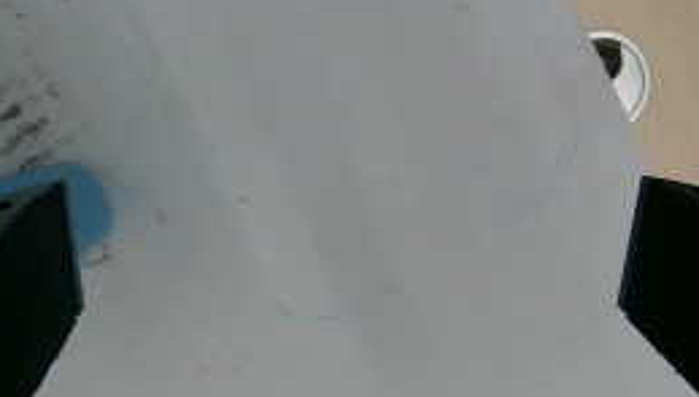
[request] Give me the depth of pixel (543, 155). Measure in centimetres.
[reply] around 31 centimetres
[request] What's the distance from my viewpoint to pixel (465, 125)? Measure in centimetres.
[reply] around 30 centimetres
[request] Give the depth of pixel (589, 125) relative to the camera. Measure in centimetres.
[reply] around 31 centimetres
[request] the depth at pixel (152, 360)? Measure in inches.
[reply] around 11 inches
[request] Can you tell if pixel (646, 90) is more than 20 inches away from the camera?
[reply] no
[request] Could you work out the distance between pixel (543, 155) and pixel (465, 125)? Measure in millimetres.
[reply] around 44 millimetres
